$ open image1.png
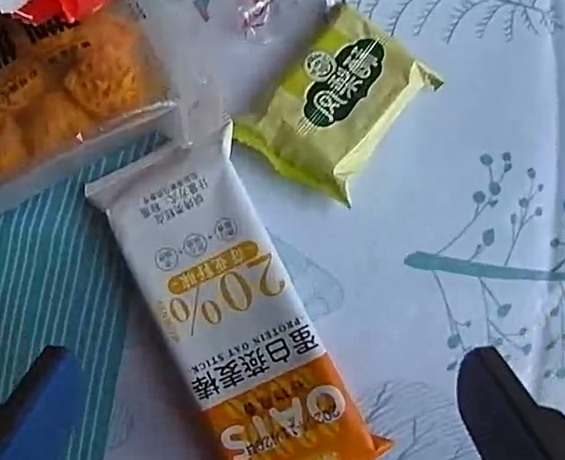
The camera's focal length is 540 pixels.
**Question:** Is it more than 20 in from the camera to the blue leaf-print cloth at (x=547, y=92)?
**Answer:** Nope

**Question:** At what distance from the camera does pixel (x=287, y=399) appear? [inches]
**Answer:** 6.2

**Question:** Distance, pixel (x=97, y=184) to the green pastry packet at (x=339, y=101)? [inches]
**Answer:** 3.4

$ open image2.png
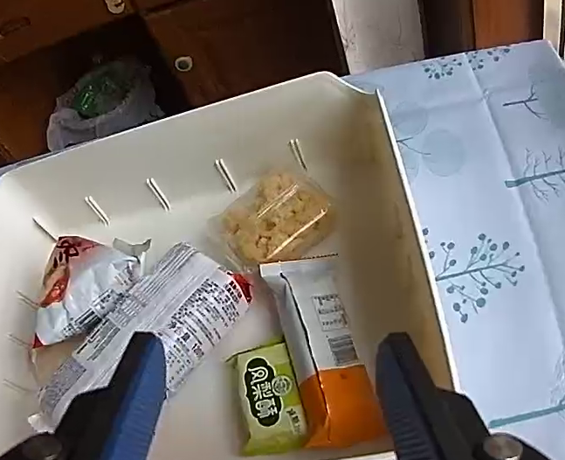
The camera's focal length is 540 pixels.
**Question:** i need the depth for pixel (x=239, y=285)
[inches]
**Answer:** 13.9

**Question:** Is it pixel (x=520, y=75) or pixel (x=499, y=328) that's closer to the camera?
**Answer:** pixel (x=499, y=328)

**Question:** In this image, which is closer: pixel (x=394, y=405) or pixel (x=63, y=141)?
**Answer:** pixel (x=394, y=405)

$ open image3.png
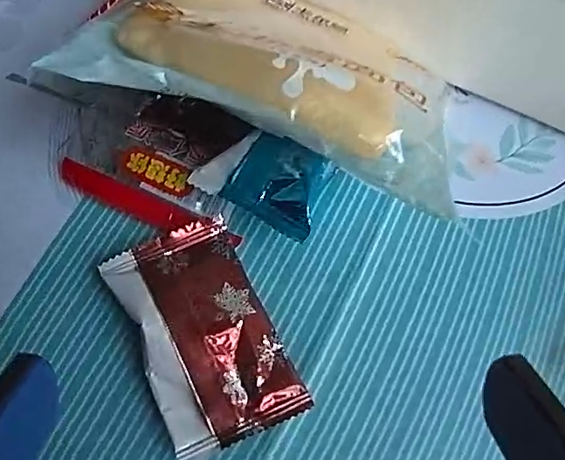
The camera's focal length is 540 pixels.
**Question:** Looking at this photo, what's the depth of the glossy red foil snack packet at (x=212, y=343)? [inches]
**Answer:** 7.5

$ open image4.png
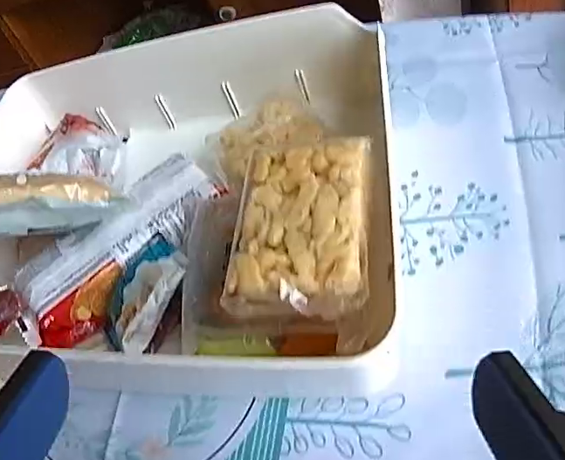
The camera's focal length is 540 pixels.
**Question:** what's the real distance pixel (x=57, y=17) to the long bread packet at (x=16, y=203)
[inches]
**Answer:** 45.5

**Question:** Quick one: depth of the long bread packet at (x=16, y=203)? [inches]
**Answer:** 10.7

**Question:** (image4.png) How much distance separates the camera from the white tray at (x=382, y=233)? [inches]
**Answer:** 10.0

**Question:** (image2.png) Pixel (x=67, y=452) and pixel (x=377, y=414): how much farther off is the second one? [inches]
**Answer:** 8.3

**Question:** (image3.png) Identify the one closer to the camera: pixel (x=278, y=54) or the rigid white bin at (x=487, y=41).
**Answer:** pixel (x=278, y=54)

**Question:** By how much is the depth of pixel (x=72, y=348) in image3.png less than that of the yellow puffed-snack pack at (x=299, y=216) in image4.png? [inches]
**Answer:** 2.2

